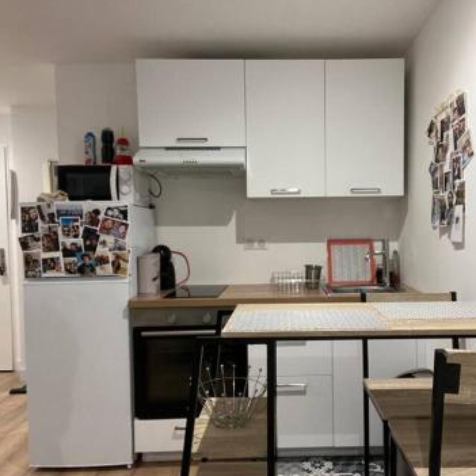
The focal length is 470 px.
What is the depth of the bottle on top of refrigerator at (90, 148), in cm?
299.6
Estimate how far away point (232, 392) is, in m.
2.029
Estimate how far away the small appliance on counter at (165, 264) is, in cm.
288.3
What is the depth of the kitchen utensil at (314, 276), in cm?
298.4
